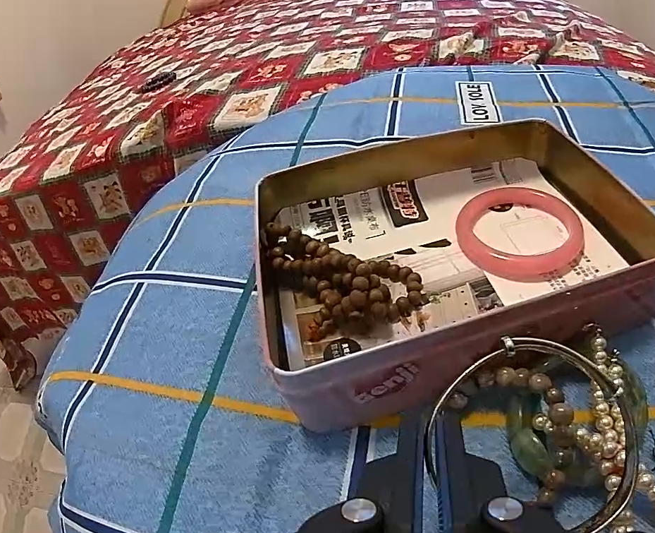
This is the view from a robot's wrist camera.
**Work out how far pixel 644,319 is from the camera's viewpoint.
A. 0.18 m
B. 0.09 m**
A

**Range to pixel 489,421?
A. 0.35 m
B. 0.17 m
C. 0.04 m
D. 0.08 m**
B

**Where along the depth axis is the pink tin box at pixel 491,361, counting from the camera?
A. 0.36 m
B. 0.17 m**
B

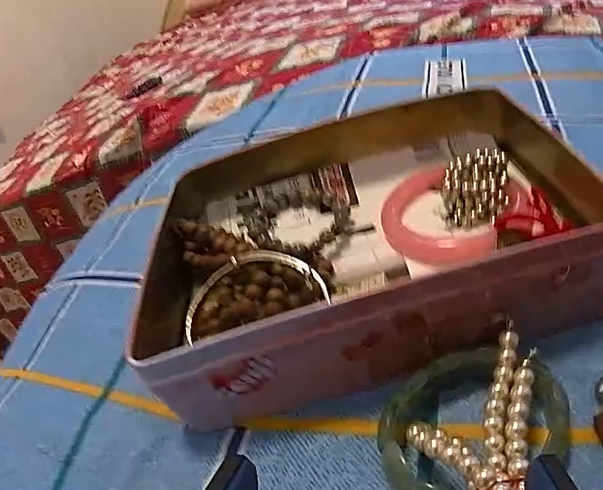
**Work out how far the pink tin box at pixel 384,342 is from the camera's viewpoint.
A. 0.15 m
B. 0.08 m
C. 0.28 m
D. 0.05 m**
A

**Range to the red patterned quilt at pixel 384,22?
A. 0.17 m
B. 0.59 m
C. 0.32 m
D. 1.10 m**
B

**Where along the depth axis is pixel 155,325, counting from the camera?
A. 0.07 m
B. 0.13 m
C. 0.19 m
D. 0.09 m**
C

